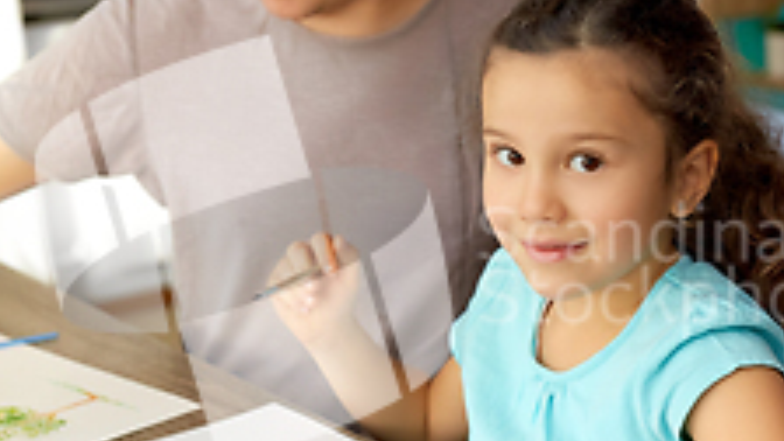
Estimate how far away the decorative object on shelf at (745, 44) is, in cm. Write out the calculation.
Endpoints: (751, 15), (751, 73)
Actual size ≈ 15.5 cm
Size in pixels = 73 - 15 = 58 px
Focal length ≈ 1540 px
Distance = focal length × actual size / size in pixels = 1540 × 15.5 / 58 = 411.6 cm
